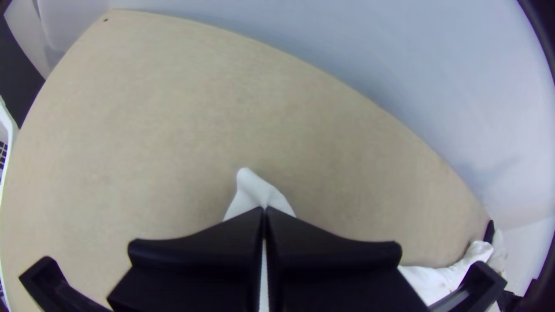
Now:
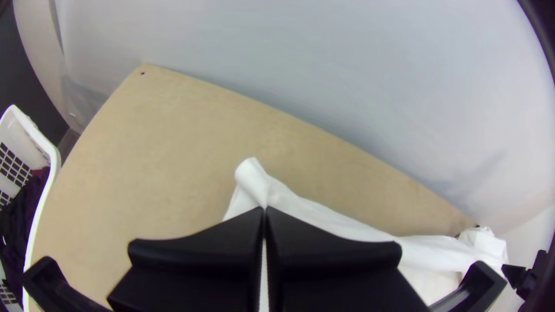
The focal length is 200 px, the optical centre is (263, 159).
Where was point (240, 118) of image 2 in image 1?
[218, 57]
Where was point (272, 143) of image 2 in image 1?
[263, 90]
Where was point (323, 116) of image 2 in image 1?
[340, 61]
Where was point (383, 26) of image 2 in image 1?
out of view
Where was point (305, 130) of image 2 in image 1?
[314, 76]
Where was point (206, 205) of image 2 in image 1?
[154, 187]
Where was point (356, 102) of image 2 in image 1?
[387, 45]
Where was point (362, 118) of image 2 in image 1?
[392, 69]
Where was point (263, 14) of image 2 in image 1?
out of view
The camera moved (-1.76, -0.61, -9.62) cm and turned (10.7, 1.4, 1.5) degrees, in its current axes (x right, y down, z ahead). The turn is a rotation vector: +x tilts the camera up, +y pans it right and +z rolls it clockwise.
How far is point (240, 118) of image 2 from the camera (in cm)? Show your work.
Match in image 1: (218, 57)
Lens distortion: too large to triangulate
Estimated depth ~ 28.8 cm
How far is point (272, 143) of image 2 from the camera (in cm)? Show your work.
Match in image 1: (263, 90)
Lens distortion: small
With the camera's turn undone = (263, 90) rotated by (-10.7, -1.4, -1.5) degrees = (257, 130)
Disparity in x = 257 - 272 = -15 px
Pixels from centre = 257 - 263 = -6 px
Depth = (focal length * move right - pixels from centre * move ahead) / disparity = (200 * (-1.76) - (-6) * (-9.62)) / (-15) = (-352 - 57.72) / (-15) = -409.72 / (-15) = 27.3 cm
